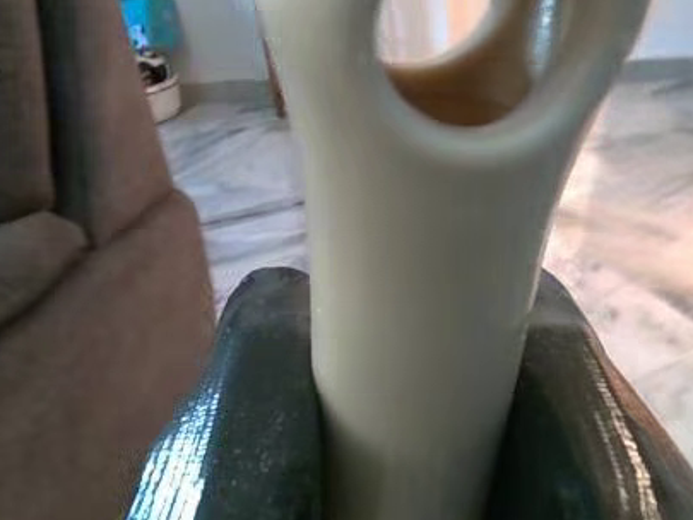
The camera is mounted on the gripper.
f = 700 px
Q1. Need to know how much deeper the spot at pixel [82, 132] is than the slim cream brush handle @ [449, 189]. Give it in cm. Answer in JSON.
A1. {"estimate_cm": 82.3}

Q2. Depth of the spot at pixel [423, 370] from the viewer in cm? Answer in JSON.
A2. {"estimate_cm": 6.1}

Q3. Looking at this photo, would you say the spot at pixel [406, 478] is nearer to the camera than the spot at pixel [146, 260]? Answer in JSON.
A3. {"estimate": true}

Q4. what depth is the spot at pixel [319, 356] at
Give it in cm. Answer in JSON.
A4. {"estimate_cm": 6.5}

Q5. What distance is the spot at pixel [426, 469] from the camera at in cm? Answer in JSON.
A5. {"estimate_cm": 6.7}

